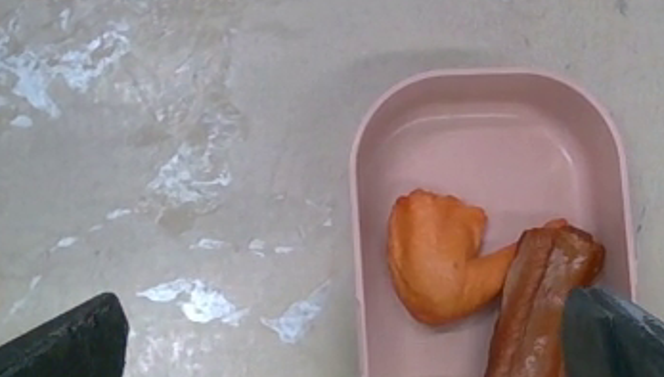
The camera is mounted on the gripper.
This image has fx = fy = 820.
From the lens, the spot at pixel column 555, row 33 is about 34 cm away.
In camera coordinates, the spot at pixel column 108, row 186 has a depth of 34 cm.
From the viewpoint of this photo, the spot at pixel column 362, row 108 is 34 cm away.
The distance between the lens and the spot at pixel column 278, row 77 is 34 cm.
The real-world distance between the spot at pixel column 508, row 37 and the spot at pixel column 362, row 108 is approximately 7 cm.
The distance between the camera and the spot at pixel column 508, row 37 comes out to 34 cm.
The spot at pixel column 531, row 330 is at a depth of 30 cm.
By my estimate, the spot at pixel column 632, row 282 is 29 cm from the camera.
